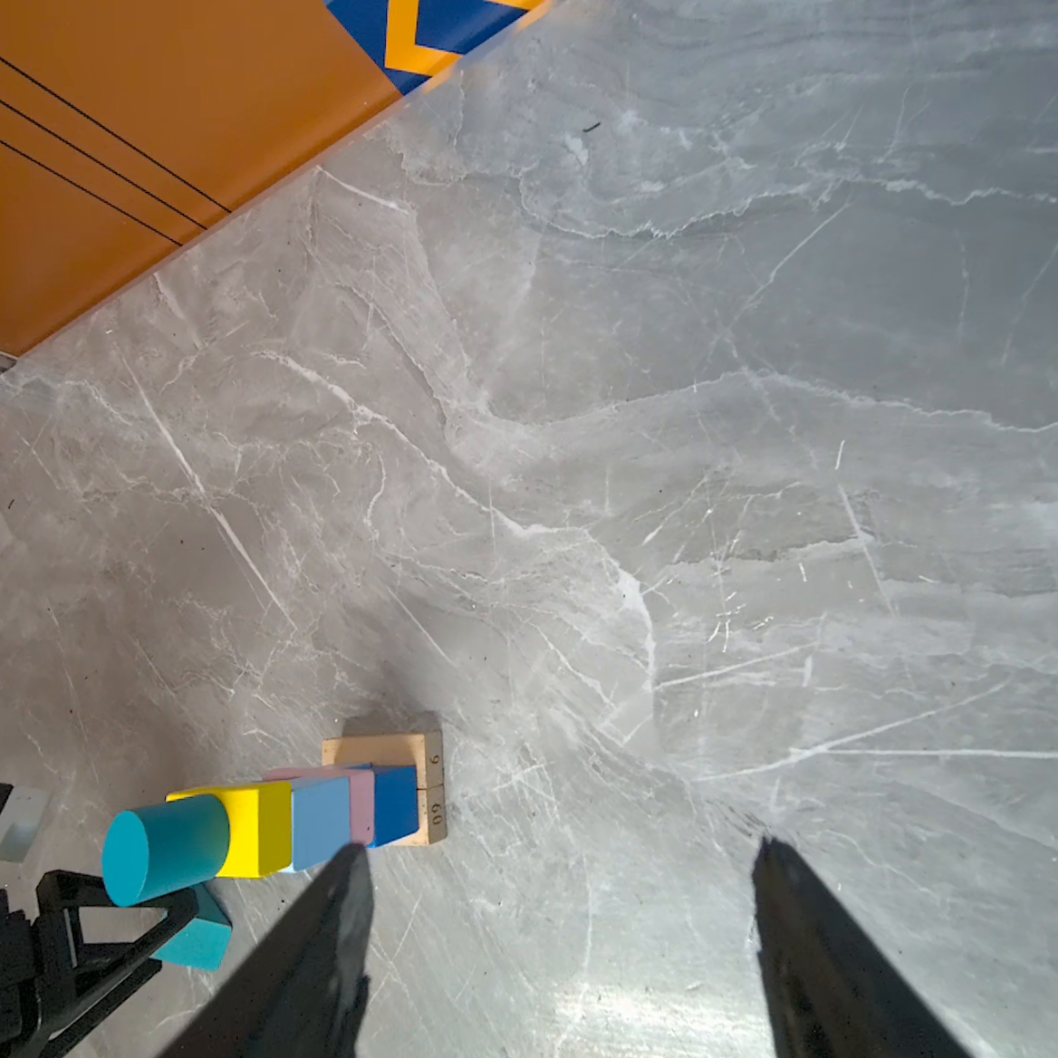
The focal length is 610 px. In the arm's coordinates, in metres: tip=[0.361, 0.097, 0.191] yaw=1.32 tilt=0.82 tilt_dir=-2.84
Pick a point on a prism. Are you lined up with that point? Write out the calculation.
Prism: pixel (200, 930)
Spot straight below the gripper: (773, 743)
Error right in the picture ≈ -0.343 m
Error up in the picture ≈ -0.118 m
Picture right, in the arm's axes = (cos(yaw), sin(yaw)) = (cos(1.32), sin(1.32)) = (0.248, 0.969)
Picture up, in the arm's axes = (-sin(yaw), cos(yaw)) = (-0.969, 0.248)
Move = error right × picture right + error up × picture up = -0.343 × (0.248, 0.969) + (-0.118) × (-0.969, 0.248) = (0.029, -0.362) m
New position = tip + move = (0.361, 0.097) + (0.029, -0.362) = (0.390, -0.265) m
Length of the move = √(0.029² + (-0.362)²) = 0.363 m
Lined up (within 0.02 m)? 0.363 ≥ 0.02, so no
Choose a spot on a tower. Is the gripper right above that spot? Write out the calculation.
Tower: pixel (327, 808)
Spot straight below the gripper: (773, 743)
Error right in the picture ≈ -0.170 m
Error up in the picture ≈ -0.025 m
Picture right, in the arm's axes = (cos(yaw), sin(yaw)) = (cos(1.32), sin(1.32)) = (0.248, 0.969)
Picture up, in the arm's axes = (-sin(yaw), cos(yaw)) = (-0.969, 0.248)
Move = error right × picture right + error up × picture up = -0.170 × (0.248, 0.969) + (-0.025) × (-0.969, 0.248) = (-0.018, -0.171) m
New position = tip + move = (0.361, 0.097) + (-0.018, -0.171) = (0.343, -0.074) m
Length of the move = √((-0.018)² + (-0.171)²) = 0.172 m
Lined up (within 0.02 m)? 0.172 ≥ 0.02, so no
